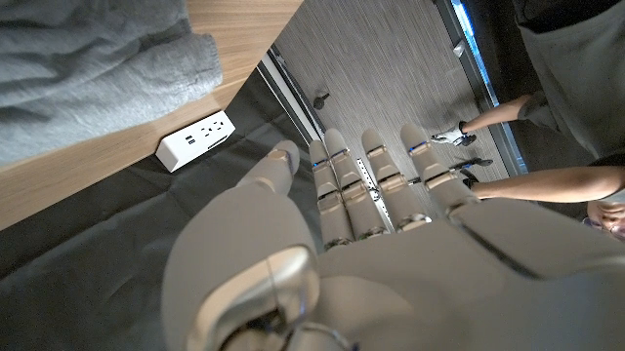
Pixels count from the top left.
**Depth estimate for point (104, 237), please.
A: 0.66 m
B: 0.23 m
C: 0.47 m
D: 0.33 m**
D

**point (457, 154) further from lens than point (191, 14)
A: No
B: Yes**
B

**From the camera's point of view, is point (141, 201) more than 0.93 m away?
A: No
B: Yes**
A

**Let me know whether point (374, 26) is farther from the camera than 2.9 m.
A: No
B: Yes**
A

**Calculate the distance from point (368, 71) to point (191, 14).
A: 1.49 m
B: 3.26 m
C: 0.68 m
D: 7.13 m**
A

**What depth would a depth sensor at the camera report for point (368, 71)?
A: 11.08 m
B: 1.47 m
C: 5.65 m
D: 2.88 m**
B

**What's the distance from my viewpoint to point (288, 50)?
A: 2.44 m
B: 1.54 m
C: 0.98 m**
B

